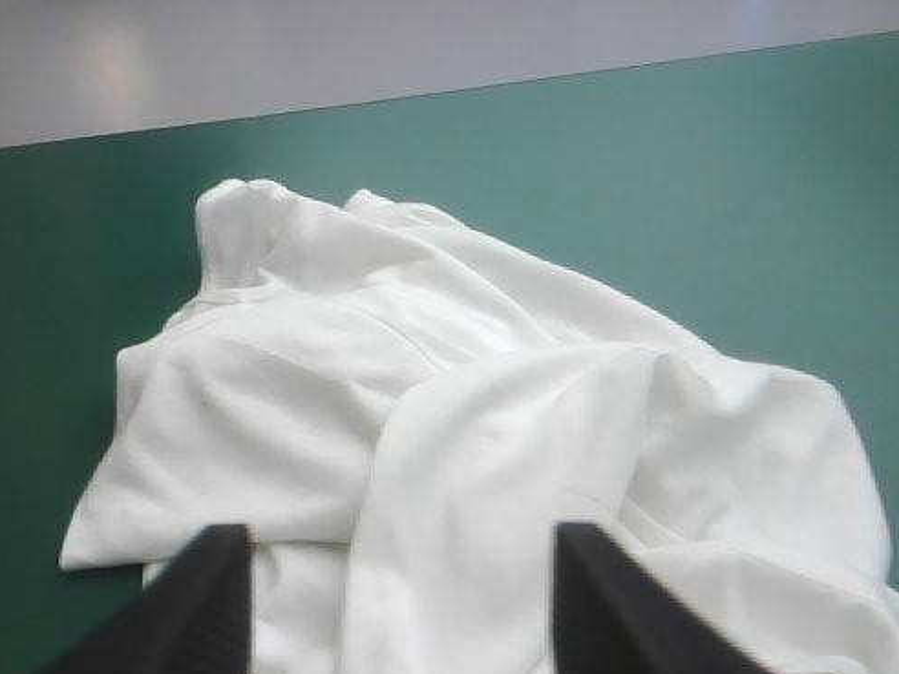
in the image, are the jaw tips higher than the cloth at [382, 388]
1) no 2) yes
1)
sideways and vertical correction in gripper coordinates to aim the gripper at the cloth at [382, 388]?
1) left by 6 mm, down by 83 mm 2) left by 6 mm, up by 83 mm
1)
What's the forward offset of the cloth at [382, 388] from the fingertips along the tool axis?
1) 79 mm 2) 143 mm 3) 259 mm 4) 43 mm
3)
